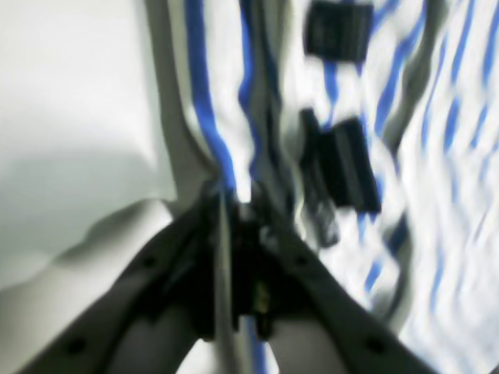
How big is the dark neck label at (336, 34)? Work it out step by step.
True size ≈ 2.2 cm
Endpoints: (333, 61), (341, 1)
Size in pixels = √((341 - 333)² + (61 - 1)²) = 61 px
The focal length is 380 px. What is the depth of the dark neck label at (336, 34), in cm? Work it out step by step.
Distance = focal length · true size / size in pixels = 380 · 2.2 / 61 = 13.7 cm
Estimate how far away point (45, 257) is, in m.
0.116
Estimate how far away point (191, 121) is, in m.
0.129
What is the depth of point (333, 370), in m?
0.063
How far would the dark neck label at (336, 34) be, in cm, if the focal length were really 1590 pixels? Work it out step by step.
Distance = focal length · true size / size in pixels = 1590 · 2.2 / 61 = 57.3 cm
